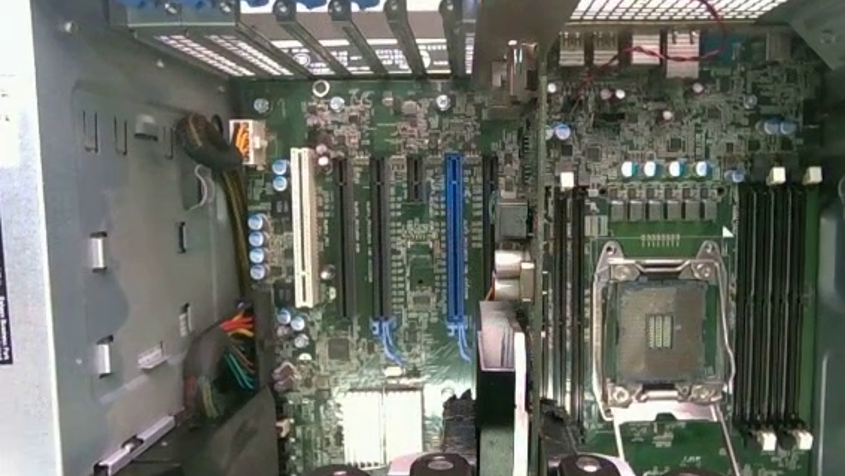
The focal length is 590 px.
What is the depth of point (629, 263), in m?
0.330
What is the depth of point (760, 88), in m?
0.325
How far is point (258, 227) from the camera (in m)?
0.322
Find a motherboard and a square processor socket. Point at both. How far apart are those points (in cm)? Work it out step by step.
Motherboard: pixel (398, 215), depth ≈ 32.8 cm
Square processor socket: pixel (657, 318), depth ≈ 33.2 cm
Offset across the image ≈ 15.7 cm
Depth offset = 33.2 - 32.8 = 0.4 cm
Straight-line distance = sqrt(offset across the image^2 + depth offset^2) = sqrt(15.7^2 + 0.4^2) = 15.7 cm
